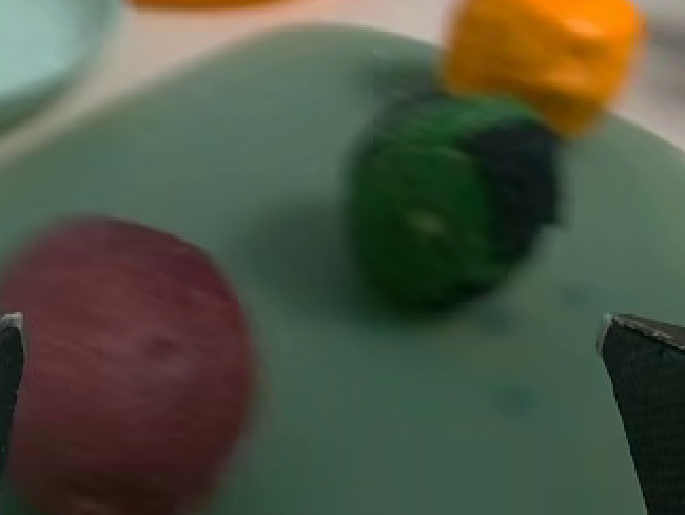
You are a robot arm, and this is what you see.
How far off is pixel (456, 239) from whoever took this picture? Use a full sentence. Looking through the camera, pixel (456, 239) is about 0.214 m away.
At what distance from the camera does pixel (513, 315) appear? Use a full sentence. The camera sees pixel (513, 315) at a depth of 0.250 m.
Quick one: pixel (462, 336) nearer the lens than pixel (45, 319)? (yes/no) no
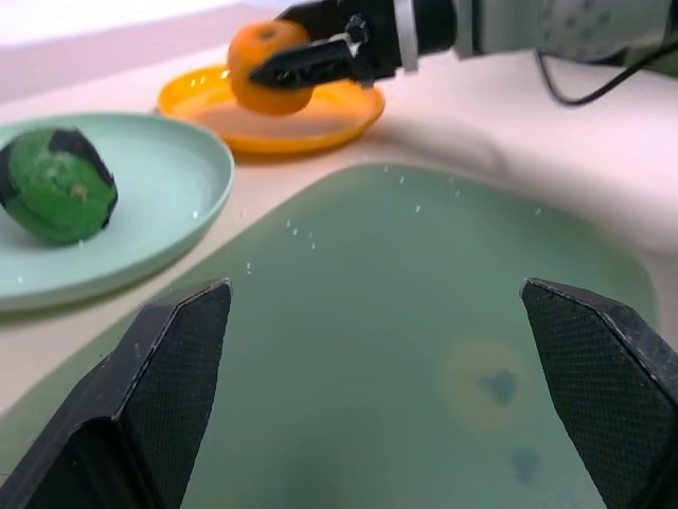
How far off is pixel (128, 354) from whoever took this picture? Use a full sentence. Looking through the camera, pixel (128, 354) is about 0.065 m away.
At what distance from the camera does pixel (569, 209) appear? Use a full sentence. The camera sees pixel (569, 209) at a depth of 0.283 m.
Quick one: pixel (204, 99) nearer the lens than pixel (649, 310)? (yes/no) no
